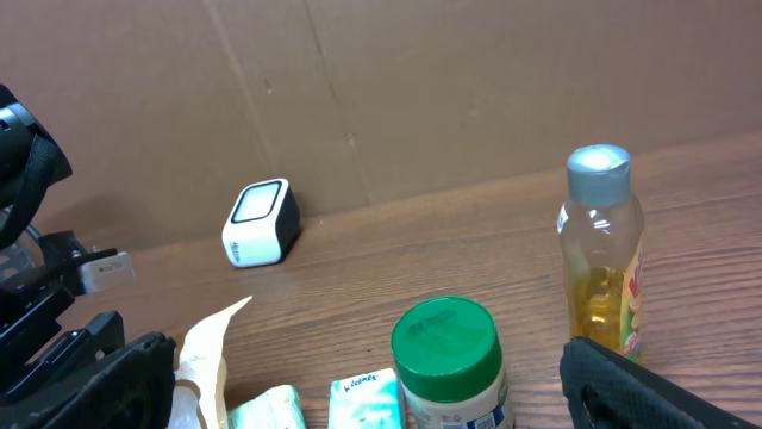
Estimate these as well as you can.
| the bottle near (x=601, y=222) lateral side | right |
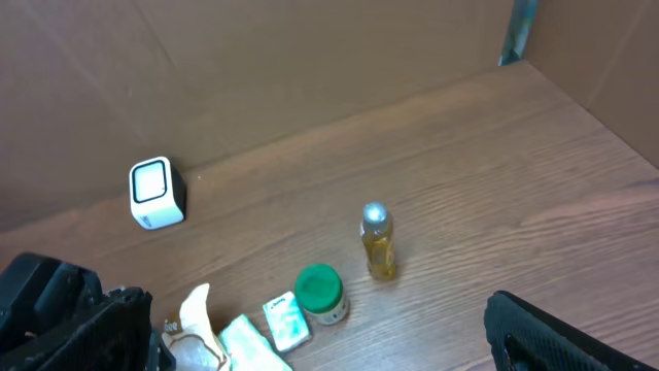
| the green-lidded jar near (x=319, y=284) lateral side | left |
